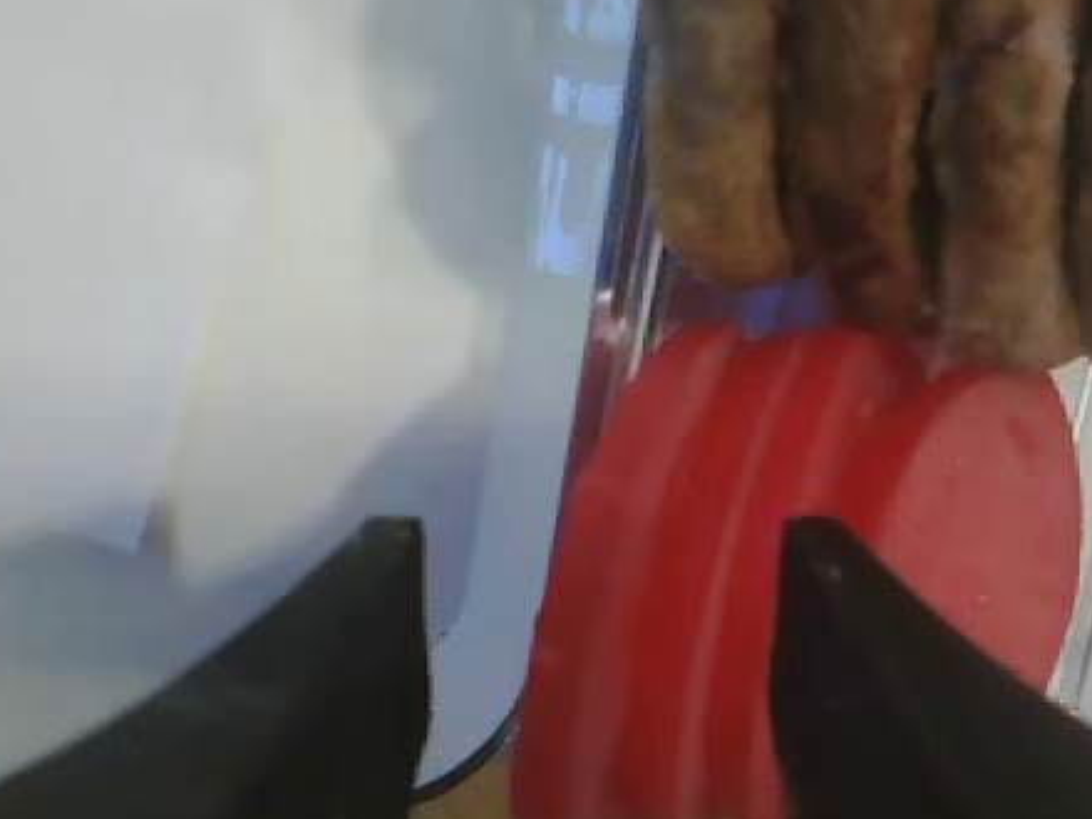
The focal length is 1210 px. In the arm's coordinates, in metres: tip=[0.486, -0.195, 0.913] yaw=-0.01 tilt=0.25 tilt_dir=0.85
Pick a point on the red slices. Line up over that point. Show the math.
Red slices: at (738, 485)
Going straight down, the gripper lands at: (579, 547)
Gap right in the image ≈ 0.022 m
Gap up in the image ≈ 0.002 m
Image right, in the arm's axes = (cos(yaw), sin(yaw)) = (cos(-0.01), sin(-0.01)) = (1.000, -0.010)
Image up, in the arm's axes = (-sin(yaw), cos(yaw)) = (0.010, 1.000)
Move = gap right · image right + gap up · image up = 0.022 · (1.000, -0.010) + 0.002 · (0.010, 1.000) = (0.022, 0.002) m
New position = tip + move = (0.486, -0.195) + (0.022, 0.002) = (0.508, -0.193) m
Distance to move = √(0.022² + 0.002²) = 0.022 m
Lined up already (within 0.02 m)? 0.022 ≥ 0.02, so no
